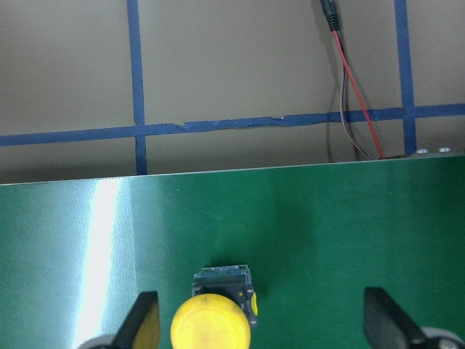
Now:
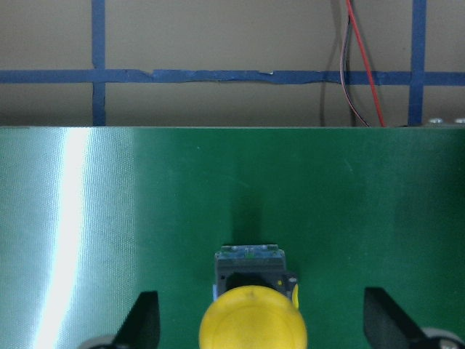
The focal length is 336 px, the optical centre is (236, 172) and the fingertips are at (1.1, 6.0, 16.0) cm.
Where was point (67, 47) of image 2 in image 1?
[113, 109]
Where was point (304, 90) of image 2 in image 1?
[311, 130]
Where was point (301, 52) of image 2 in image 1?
[306, 99]
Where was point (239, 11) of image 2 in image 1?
[251, 70]
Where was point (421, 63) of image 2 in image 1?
[411, 99]
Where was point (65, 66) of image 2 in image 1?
[112, 125]
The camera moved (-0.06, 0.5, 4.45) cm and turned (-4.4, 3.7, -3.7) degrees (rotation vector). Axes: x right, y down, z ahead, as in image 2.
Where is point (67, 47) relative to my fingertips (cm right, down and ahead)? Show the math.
In image 1: (113, 109)
Lens distortion: small
With the camera's turn undone = (113, 109) rotated by (4.4, -3.7, 3.7) degrees = (91, 71)
Parallax in x = 91 - 67 = 24 px
Pixels from centre = 91 - 236 = -145 px
Depth = (focal length * move right - pixels from centre * move ahead) / parallax = (336 * (-0.06) - (-145) * 4.45) / 24 = (-20.16 - (-645.25)) / 24 = 625.09 / 24 = 26.0 cm
Right of the camera = (x - centre x) * depth / focal length = (67 - 236) * 26.0 / 336 = -13.1 cm
Down from the camera = (y - centre y) * depth / focal length = (47 - 172) * 26.0 / 336 = -9.7 cm
Offset = (right, down, depth) - fingertips = (-13.1, -9.7, 26.0) - (1.1, 6.0, 16.0) = (-14.2, -15.7, 10.0) cm
If I closed now, would that point be between the fingertips? no
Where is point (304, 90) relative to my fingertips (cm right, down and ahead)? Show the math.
In image 1: (311, 130)
Lens distortion: small
With the camera's turn undone = (311, 130) rotated by (4.4, -3.7, 3.7) degrees = (293, 108)
Parallax in y = 108 - 90 = 18 px
Pixels from centre = 108 - 172 = -64 px
Depth = (focal length * move down - pixels from centre * move ahead) / parallax = (336 * 0.5 - (-64) * 4.45) / 18 = (168 - (-284.8)) / 18 = 452.8 / 18 = 25.2 cm
Right of the camera = (x - centre x) * depth / focal length = (304 - 236) * 25.2 / 336 = 5.1 cm
Down from the camera = (y - centre y) * depth / focal length = (90 - 172) * 25.2 / 336 = -6.2 cm
Offset = (right, down, depth) - fingertips = (5.1, -6.2, 25.2) - (1.1, 6.0, 16.0) = (4.0, -12.2, 9.2) cm
If I closed now, would that point be between the fingertips? no
